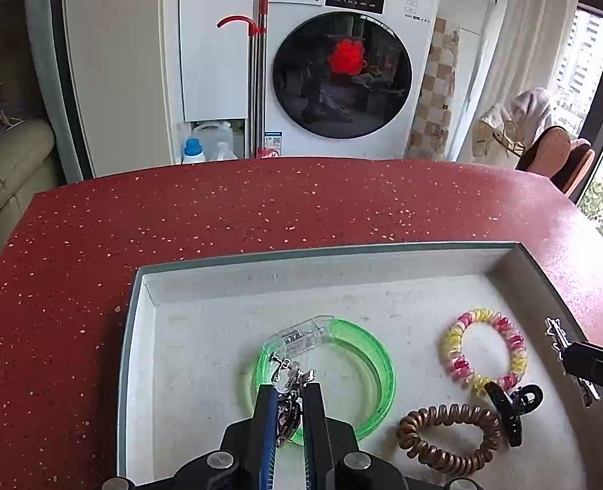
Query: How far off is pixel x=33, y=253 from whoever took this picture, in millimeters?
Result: 246
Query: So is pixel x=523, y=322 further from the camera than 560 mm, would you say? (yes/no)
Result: No
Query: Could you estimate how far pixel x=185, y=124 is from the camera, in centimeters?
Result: 116.9
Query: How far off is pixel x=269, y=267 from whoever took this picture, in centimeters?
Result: 21.0
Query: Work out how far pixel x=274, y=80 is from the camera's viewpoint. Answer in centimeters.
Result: 108.2
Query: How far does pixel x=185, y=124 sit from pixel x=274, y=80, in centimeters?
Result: 36.0
